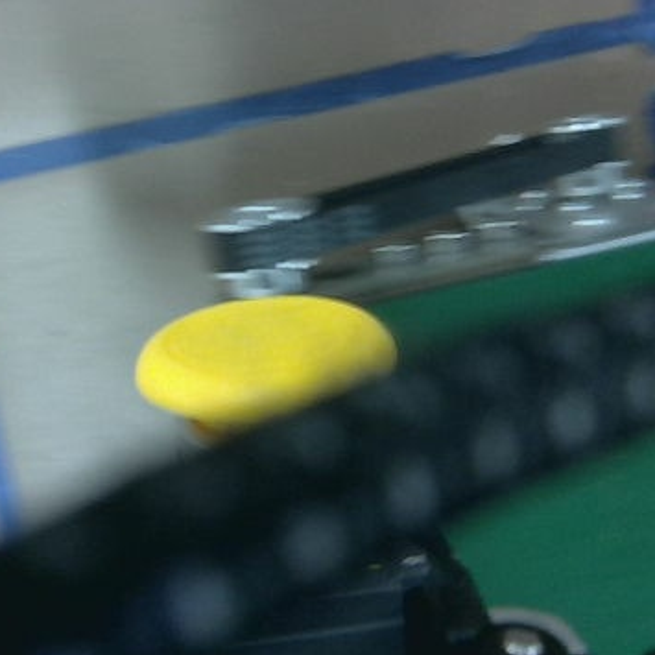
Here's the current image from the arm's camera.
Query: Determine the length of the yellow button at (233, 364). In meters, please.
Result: Around 0.047 meters.
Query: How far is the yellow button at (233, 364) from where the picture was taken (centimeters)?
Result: Around 16.0 centimeters.
